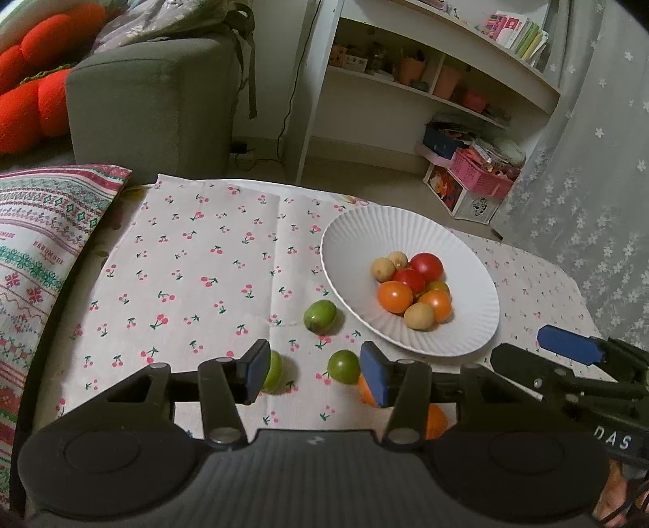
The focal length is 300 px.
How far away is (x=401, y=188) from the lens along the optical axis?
4.180 feet

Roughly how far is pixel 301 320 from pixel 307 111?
74.7cm

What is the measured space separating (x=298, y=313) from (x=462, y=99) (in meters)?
1.249

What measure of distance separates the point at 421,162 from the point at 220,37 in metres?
1.176

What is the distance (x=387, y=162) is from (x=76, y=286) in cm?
139.7

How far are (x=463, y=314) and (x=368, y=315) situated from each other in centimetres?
11.9

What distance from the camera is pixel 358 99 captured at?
112.1 centimetres

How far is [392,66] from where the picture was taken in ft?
3.082

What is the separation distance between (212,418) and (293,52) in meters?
1.214

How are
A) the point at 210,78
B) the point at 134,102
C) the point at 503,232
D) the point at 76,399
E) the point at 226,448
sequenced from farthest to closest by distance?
the point at 503,232 → the point at 210,78 → the point at 134,102 → the point at 76,399 → the point at 226,448

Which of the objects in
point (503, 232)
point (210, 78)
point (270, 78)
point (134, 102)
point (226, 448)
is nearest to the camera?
point (226, 448)

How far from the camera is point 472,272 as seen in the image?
335 mm

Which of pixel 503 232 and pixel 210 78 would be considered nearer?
pixel 210 78

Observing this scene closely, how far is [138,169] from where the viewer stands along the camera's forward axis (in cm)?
35.4

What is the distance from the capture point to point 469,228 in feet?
3.870

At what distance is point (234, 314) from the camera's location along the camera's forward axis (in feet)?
0.890

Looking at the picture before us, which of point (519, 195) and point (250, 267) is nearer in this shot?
point (250, 267)

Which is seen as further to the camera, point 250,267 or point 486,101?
point 486,101

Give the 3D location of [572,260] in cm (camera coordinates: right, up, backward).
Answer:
(84.0, 5.7, -72.1)

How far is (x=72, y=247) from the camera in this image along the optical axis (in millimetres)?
235

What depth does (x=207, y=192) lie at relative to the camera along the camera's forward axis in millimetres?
371

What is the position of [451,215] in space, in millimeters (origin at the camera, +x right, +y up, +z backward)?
(593, 273, -1209)

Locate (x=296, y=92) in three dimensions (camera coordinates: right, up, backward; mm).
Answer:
(-65, 641, -902)
